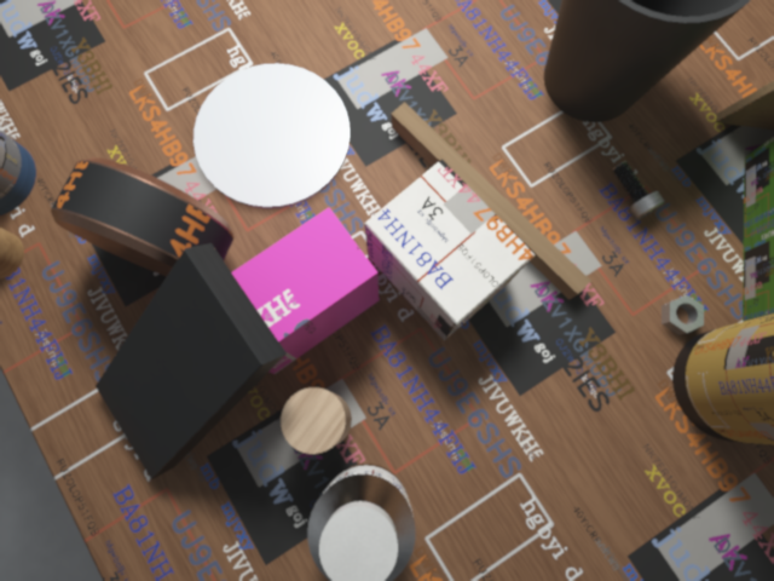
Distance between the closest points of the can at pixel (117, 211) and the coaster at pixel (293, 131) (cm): 2.5
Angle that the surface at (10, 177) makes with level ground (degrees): 90
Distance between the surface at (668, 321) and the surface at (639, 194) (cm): 7.7
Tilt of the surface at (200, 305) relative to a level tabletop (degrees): 42
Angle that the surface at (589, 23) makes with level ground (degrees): 83
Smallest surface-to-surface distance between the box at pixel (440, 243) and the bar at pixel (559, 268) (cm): 1.6
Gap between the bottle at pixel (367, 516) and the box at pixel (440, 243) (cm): 7.9
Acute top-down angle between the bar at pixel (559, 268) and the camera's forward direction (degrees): 44
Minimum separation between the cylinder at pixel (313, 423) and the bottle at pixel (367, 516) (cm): 1.4
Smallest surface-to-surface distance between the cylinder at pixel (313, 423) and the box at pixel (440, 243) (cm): 6.6
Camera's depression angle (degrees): 77
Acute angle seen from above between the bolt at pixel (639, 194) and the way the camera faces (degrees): 29
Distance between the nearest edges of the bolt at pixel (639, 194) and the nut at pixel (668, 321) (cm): 5.2
